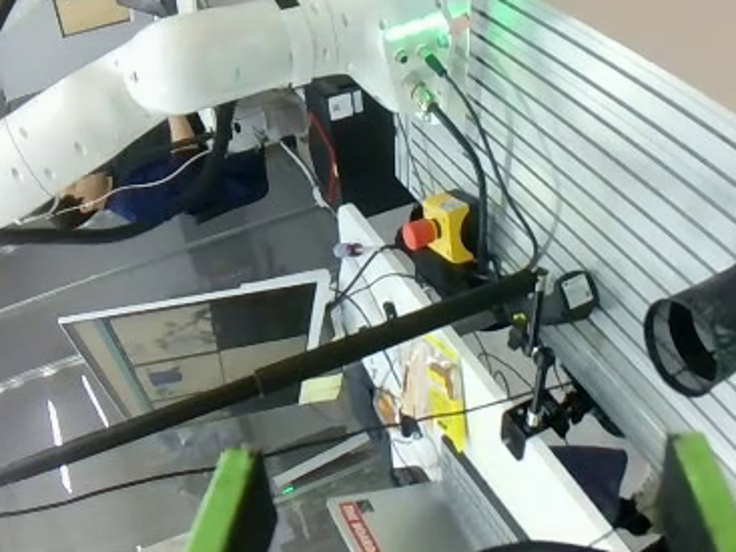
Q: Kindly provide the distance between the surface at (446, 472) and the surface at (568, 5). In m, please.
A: 0.807 m.
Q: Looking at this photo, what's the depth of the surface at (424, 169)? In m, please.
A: 1.074 m.
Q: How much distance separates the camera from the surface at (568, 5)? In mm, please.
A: 431 mm.
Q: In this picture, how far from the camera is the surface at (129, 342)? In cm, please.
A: 96.6 cm.
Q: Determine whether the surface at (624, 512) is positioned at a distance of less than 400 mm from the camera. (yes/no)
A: No.
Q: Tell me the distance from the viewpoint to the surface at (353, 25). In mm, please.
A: 811 mm.
